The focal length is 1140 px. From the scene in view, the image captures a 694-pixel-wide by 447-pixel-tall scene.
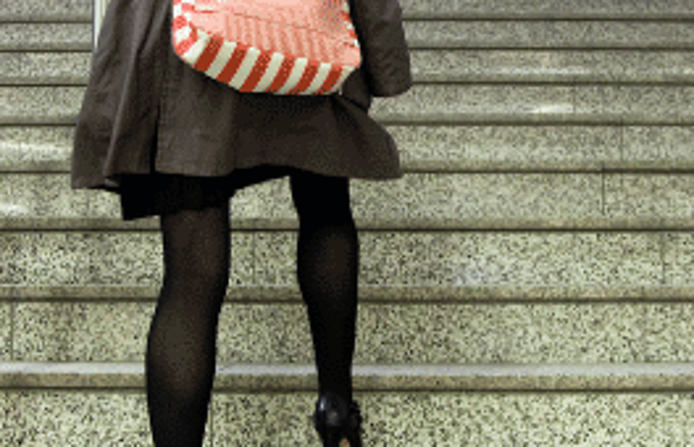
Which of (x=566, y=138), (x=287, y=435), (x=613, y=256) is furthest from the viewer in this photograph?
(x=566, y=138)

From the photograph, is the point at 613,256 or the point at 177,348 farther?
the point at 613,256

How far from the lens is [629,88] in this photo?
3.41 metres

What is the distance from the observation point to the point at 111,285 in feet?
8.19

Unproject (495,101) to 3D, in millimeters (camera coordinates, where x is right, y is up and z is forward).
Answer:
(446, 366, 3387)

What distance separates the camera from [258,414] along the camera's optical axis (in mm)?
2078

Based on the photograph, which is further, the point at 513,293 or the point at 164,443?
the point at 513,293

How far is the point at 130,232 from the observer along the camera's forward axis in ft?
8.56

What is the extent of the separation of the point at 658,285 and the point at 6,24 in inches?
100

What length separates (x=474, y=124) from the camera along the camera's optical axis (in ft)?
10.5

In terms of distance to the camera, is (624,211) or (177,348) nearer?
(177,348)

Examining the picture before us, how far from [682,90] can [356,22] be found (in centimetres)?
197

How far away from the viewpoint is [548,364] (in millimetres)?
2327

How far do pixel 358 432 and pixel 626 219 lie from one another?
1.03m

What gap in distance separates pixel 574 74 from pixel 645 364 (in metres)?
1.40

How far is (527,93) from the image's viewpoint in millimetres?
3390

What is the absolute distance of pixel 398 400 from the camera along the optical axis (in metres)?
2.09

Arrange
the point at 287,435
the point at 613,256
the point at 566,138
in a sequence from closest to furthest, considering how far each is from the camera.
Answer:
1. the point at 287,435
2. the point at 613,256
3. the point at 566,138

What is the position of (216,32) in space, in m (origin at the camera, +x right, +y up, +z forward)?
(-0.17, 0.25, 1.52)

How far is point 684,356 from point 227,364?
36.7 inches

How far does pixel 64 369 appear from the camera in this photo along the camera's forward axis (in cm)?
218

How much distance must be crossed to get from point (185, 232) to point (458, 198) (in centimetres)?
135

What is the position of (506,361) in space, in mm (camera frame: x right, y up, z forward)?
(327, -282, 2340)
